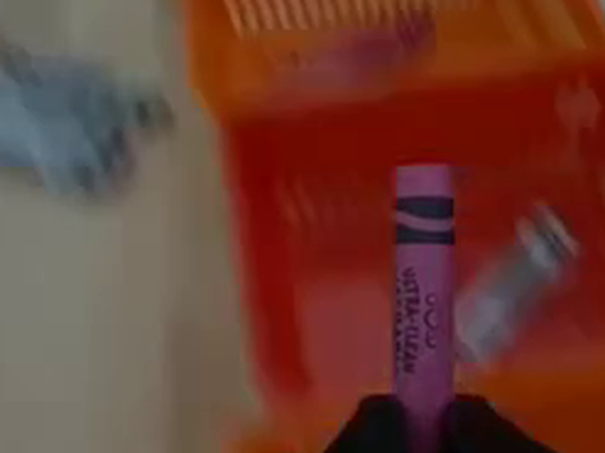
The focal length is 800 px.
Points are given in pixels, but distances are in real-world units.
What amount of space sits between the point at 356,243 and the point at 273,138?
0.054m

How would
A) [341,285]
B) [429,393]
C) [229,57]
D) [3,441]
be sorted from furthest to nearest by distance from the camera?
[229,57] > [341,285] > [3,441] > [429,393]

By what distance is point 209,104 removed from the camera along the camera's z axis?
0.914 feet

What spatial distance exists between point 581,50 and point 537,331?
0.325 feet

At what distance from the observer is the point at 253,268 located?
231mm

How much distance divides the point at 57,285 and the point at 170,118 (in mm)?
91

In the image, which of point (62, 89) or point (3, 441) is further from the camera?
point (62, 89)

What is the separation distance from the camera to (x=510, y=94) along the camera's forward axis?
0.277 m

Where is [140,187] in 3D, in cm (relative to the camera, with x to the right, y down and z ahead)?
(-6.4, -1.5, 32.5)

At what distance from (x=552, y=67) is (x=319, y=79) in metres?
0.111

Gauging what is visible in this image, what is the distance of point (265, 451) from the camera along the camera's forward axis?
7.84 inches

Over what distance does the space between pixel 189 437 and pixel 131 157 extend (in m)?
0.128

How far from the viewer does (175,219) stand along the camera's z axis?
0.314 meters

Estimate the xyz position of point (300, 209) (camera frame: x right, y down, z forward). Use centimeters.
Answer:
(0.0, -0.6, 29.8)

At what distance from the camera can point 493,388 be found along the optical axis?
8.08 inches

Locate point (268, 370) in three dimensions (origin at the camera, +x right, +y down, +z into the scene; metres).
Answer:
(-0.009, 0.038, 0.209)

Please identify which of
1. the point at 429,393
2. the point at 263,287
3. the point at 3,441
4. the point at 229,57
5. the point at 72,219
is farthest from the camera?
the point at 229,57

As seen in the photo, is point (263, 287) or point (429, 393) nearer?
point (429, 393)

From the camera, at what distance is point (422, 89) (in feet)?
0.887

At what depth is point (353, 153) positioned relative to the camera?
0.285 meters

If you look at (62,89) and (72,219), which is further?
(62,89)

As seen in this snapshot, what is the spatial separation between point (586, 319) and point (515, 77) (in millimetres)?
88

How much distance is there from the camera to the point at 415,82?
0.270m
